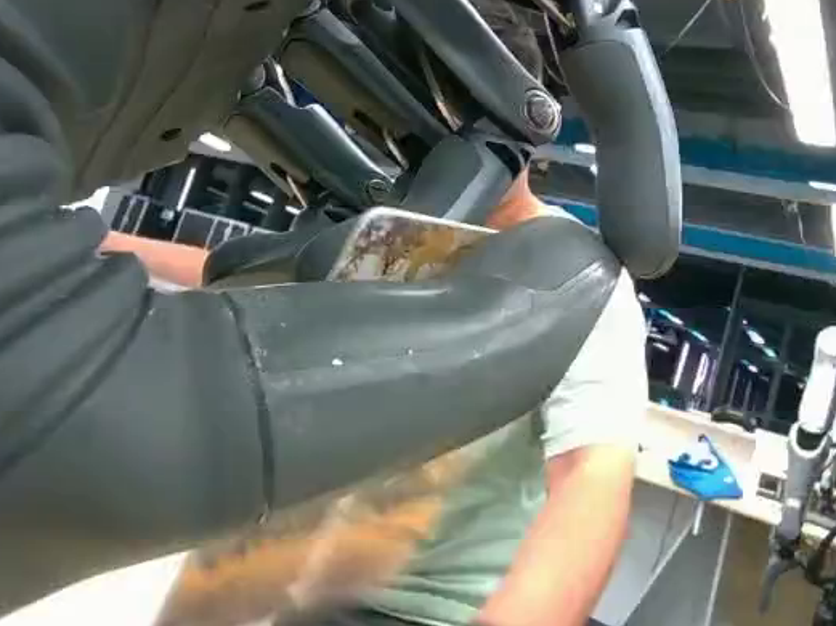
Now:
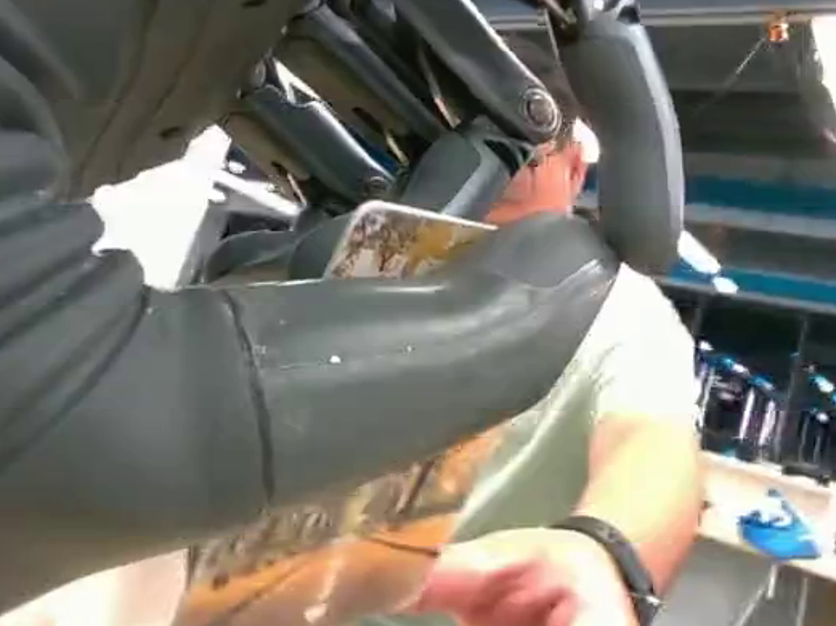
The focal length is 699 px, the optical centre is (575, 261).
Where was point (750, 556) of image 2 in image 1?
[678, 495]
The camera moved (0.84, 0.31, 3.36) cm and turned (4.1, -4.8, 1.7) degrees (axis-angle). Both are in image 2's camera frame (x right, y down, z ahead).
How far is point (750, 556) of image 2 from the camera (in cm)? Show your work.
Match in image 1: (678, 495)
Lens distortion: small
Without the rotation = (678, 495) rotated by (-4.1, 4.8, -1.7) degrees = (750, 552)
Shift in y = 552 - 556 = -4 px, too small to triangulate
Depth by eye ≈ 279.6 cm
